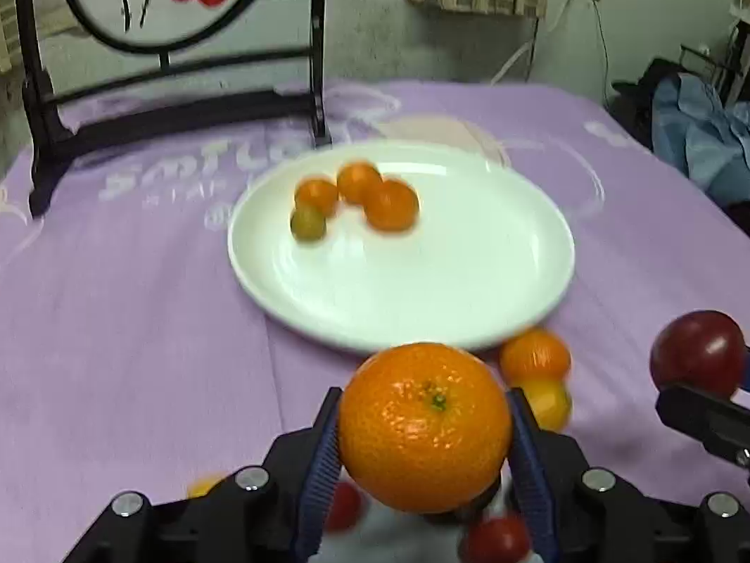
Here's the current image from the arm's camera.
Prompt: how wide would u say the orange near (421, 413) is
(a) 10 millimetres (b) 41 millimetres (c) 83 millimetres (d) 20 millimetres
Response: b

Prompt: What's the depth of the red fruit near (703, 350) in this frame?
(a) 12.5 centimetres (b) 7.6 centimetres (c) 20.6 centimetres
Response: a

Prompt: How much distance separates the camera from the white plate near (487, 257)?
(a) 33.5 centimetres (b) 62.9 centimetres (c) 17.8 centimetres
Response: a

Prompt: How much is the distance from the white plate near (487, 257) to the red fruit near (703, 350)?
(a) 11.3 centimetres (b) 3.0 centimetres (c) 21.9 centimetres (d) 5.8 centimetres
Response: c

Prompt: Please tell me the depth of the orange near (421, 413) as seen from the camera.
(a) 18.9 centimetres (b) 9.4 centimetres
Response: b

